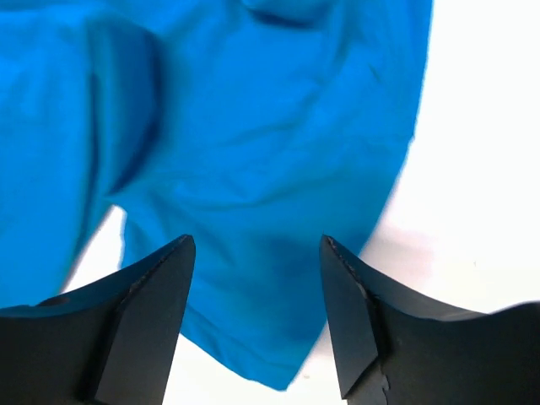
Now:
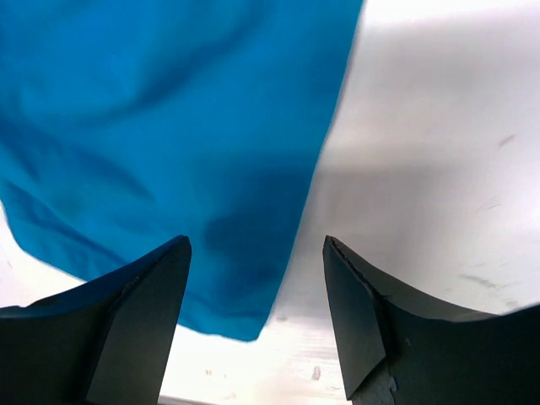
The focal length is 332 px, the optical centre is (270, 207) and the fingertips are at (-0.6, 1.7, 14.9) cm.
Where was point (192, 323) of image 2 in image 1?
[239, 369]
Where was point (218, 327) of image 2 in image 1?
[258, 375]
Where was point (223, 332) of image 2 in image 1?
[261, 379]
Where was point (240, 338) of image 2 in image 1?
[273, 387]
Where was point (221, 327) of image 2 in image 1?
[260, 375]
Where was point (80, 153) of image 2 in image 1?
[199, 226]
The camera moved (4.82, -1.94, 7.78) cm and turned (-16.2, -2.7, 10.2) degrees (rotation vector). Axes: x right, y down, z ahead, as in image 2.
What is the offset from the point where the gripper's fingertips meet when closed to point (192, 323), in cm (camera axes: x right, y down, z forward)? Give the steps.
Match in image 1: (239, 369)
Lens distortion: small
Corrected for the turn = (239, 369) rotated by (16.2, 2.7, -10.2) degrees = (275, 266)
Disparity in x = 275 − 192 = 83 px
Pixels from centre = 275 − 270 = 5 px
Depth = (focal length × move right − pixels from centre × move ahead) / disparity = (332 × 4.82 − 5 × 7.78) / 83 = (1600.24 − 38.9) / 83 = 1561.34 / 83 = 18.8 cm
Right of the camera = (x − centre x) × depth / focal length = (192 − 270) × 18.8 / 332 = -4.4 cm
Down from the camera = (y − centre y) × depth / focal length = (323 − 207) × 18.8 / 332 = 6.6 cm
Offset = (right, down, depth) − fingertips = (-4.4, 6.6, 18.8) − (-0.6, 1.7, 14.9) = (-3.8, 4.9, 3.9) cm
Between the fingers? no
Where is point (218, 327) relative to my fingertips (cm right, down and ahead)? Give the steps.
Match in image 1: (258, 375)
Lens distortion: small
Corrected for the turn = (258, 375) rotated by (16.2, 2.7, -10.2) degrees = (293, 268)
Disparity in x = 293 − 218 = 75 px
Pixels from centre = 293 − 270 = 23 px
Depth = (focal length × move right − pixels from centre × move ahead) / disparity = (332 × 4.82 − 23 × 7.78) / 75 = (1600.24 − 178.94) / 75 = 1421.3 / 75 = 19.0 cm
Right of the camera = (x − centre x) × depth / focal length = (218 − 270) × 19.0 / 332 = -3.0 cm
Down from the camera = (y − centre y) × depth / focal length = (327 − 207) × 19.0 / 332 = 6.9 cm
Offset = (right, down, depth) − fingertips = (-3.0, 6.9, 19.0) − (-0.6, 1.7, 14.9) = (-2.4, 5.2, 4.1) cm
Between the fingers? no
